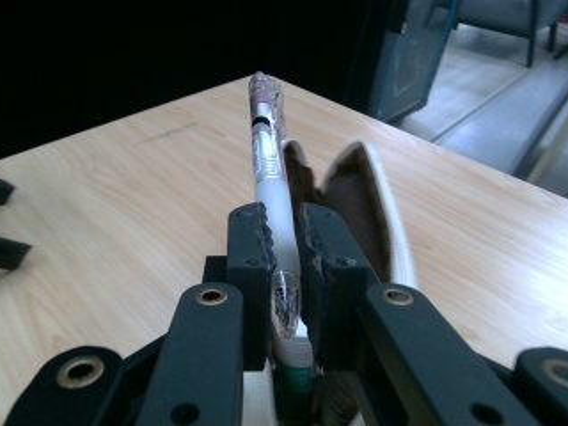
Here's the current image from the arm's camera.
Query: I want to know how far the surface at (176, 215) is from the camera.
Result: 14.4 inches from the camera.
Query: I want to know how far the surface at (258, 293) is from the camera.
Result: 3.0 inches from the camera.
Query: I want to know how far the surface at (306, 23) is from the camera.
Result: 51.7 inches from the camera.
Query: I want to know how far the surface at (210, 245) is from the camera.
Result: 13.4 inches from the camera.
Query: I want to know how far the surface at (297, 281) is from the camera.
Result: 3.5 inches from the camera.
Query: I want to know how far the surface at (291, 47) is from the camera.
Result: 53.8 inches from the camera.
